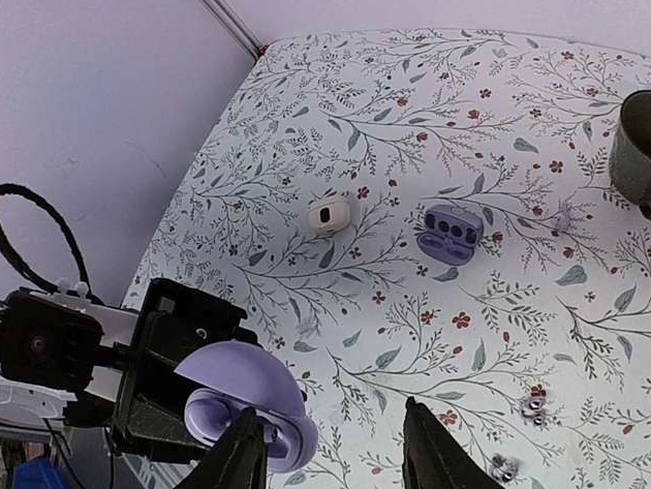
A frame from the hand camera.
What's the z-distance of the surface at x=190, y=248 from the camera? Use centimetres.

It's 55.7cm away.

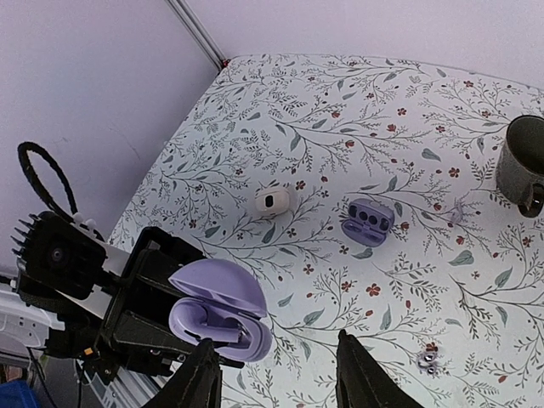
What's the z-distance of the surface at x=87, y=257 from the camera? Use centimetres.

It's 13.5cm away.

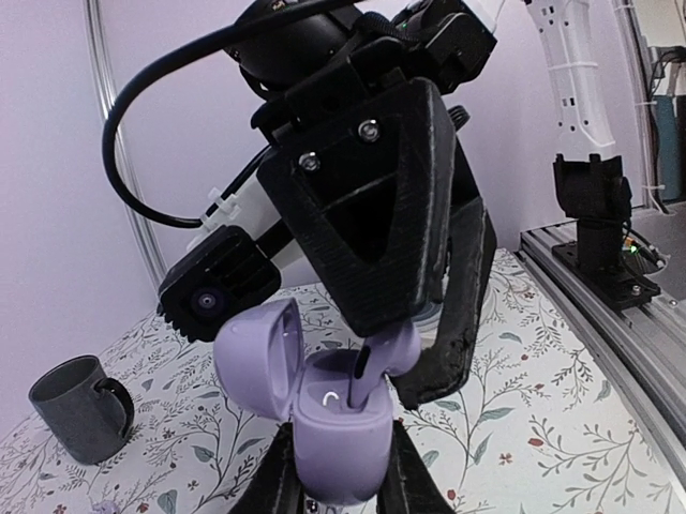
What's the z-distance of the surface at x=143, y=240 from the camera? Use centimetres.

It's 70.6cm away.

